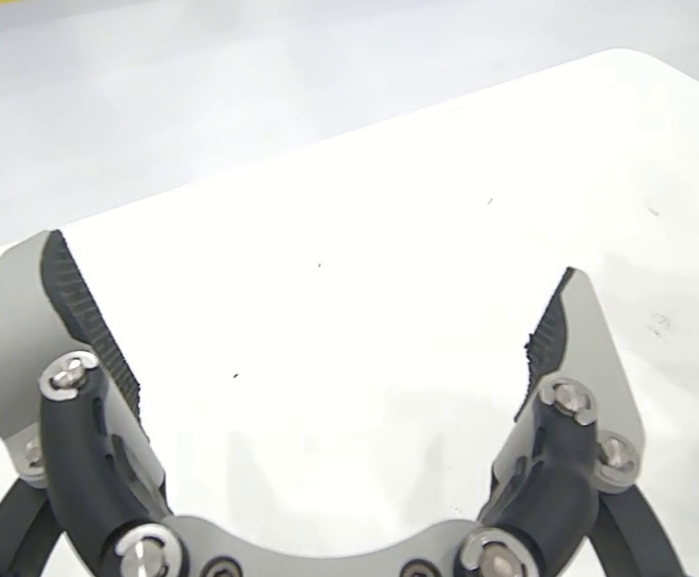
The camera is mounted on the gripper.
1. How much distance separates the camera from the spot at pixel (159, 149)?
About 56.0 in
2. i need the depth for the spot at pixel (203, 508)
About 10.3 in
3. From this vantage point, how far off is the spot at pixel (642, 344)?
About 14.3 in
